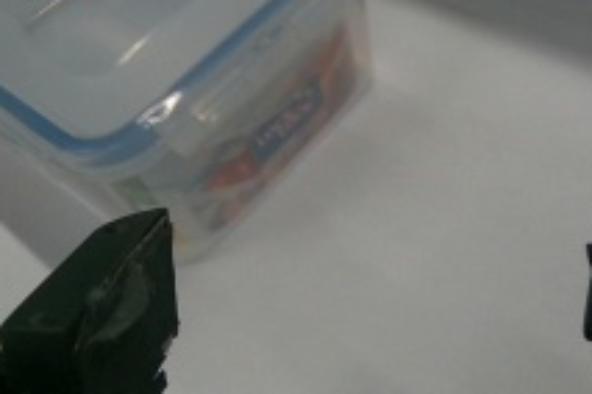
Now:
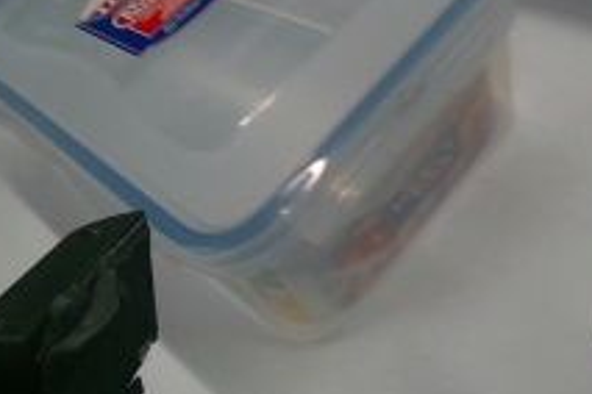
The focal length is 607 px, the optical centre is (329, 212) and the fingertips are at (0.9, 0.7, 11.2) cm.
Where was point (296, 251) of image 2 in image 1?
[164, 161]
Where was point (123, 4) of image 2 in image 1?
out of view
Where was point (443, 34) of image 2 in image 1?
out of view
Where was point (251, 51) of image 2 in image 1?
out of view
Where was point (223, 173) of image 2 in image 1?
[102, 92]
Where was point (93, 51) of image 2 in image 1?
out of view
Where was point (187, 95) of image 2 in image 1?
[77, 30]
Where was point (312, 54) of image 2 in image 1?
[188, 1]
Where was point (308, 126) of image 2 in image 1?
[181, 57]
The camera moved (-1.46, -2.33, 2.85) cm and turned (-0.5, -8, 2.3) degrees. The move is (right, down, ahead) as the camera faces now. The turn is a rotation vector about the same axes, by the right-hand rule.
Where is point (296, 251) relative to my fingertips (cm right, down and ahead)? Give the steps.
Match in image 1: (164, 161)
Lens distortion: small
Corrected for the turn = (164, 161) rotated by (0.5, 8, -2.3) degrees = (250, 162)
Shift in y = 162 - 251 = -89 px
Pixels from centre = 162 - 212 = -50 px
Depth = (focal length × move down - pixels from centre × move ahead) / shift = (607 × (-2.33) - (-50) × 2.85) / (-89) = (-1414.31 - (-142.5)) / (-89) = -1271.81 / (-89) = 14.3 cm
Right of the camera = (x - centre x) × depth / focal length = (296 - 329) × 14.3 / 607 = -0.8 cm
Down from the camera = (y - centre y) × depth / focal length = (251 - 212) × 14.3 / 607 = 0.9 cm
From the fingertips = (right, down, depth) - fingertips = (-0.8, 0.9, 14.3) - (0.9, 0.7, 11.2) = (-1.7, 0.2, 3.1) cm
Between the fingers? no
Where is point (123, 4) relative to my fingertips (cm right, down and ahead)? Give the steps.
Match in image 1: out of view, so can't triangulate
Depth ≈ 20.0 cm
Right of the camera = (x - centre x) × depth / focal length = (123 - 329) × 20.0 / 607 = -6.8 cm
Down from the camera = (y - centre y) × depth / focal length = (4 - 212) × 20.0 / 607 = -6.9 cm
From the fingertips = (right, down, depth) - fingertips = (-6.8, -6.9, 20.0) - (0.9, 0.7, 11.2) = (-7.7, -7.6, 8.8) cm
Between the fingers? no
